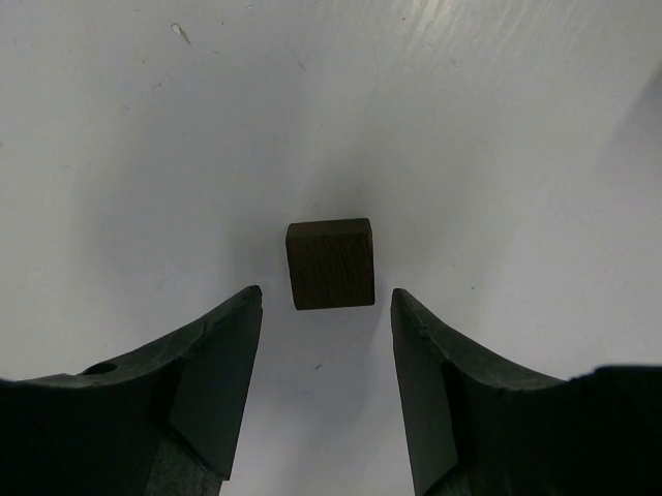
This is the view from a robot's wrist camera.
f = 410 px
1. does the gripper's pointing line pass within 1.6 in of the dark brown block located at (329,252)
Yes
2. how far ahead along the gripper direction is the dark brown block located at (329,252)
0.6 cm
